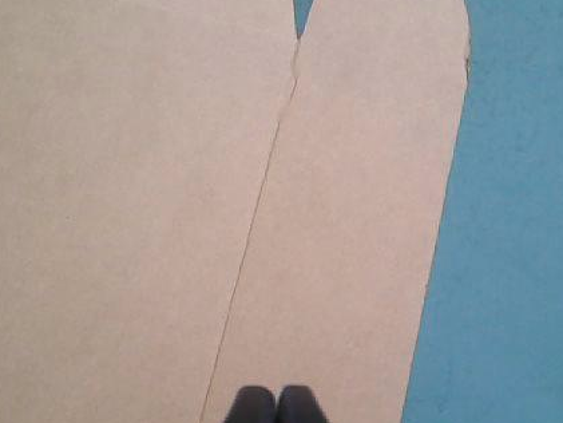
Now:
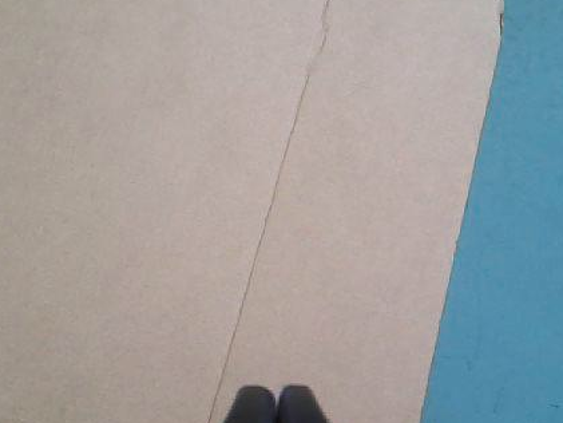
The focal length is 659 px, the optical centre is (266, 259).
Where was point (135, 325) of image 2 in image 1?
[114, 376]
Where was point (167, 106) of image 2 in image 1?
[142, 155]
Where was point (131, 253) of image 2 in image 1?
[109, 303]
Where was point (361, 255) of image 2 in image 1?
[334, 300]
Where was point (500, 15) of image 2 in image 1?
[467, 60]
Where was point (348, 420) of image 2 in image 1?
out of view
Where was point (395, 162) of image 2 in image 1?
[365, 207]
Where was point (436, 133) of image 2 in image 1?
[405, 177]
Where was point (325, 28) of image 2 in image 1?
[295, 75]
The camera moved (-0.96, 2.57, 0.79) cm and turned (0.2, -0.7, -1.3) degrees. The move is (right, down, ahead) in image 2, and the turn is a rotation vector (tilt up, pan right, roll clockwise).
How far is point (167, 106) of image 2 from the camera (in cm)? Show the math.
Match in image 1: (142, 155)
Lens distortion: small
Without the rotation = (142, 155) rotated by (-0.2, 0.7, 1.3) degrees = (153, 155)
Shift in y = 155 - 106 = 49 px
Pixels from centre = 155 - 259 = -104 px
Depth = (focal length * move down - pixels from centre * move ahead) / shift = (659 * 2.57 - (-104) * 0.79) / 49 = (1693.63 - (-82.16)) / 49 = 1775.79 / 49 = 36.2 cm
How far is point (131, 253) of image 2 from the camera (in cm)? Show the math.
Match in image 1: (109, 303)
Lens distortion: small
Without the rotation = (109, 303) rotated by (-0.2, 0.7, 1.3) degrees = (116, 302)
Shift in y = 302 - 253 = 49 px
Pixels from centre = 302 - 259 = 43 px
Depth = (focal length * move down - pixels from centre * move ahead) / shift = (659 * 2.57 - 43 * 0.79) / 49 = (1693.63 - 33.97) / 49 = 1659.66 / 49 = 33.9 cm
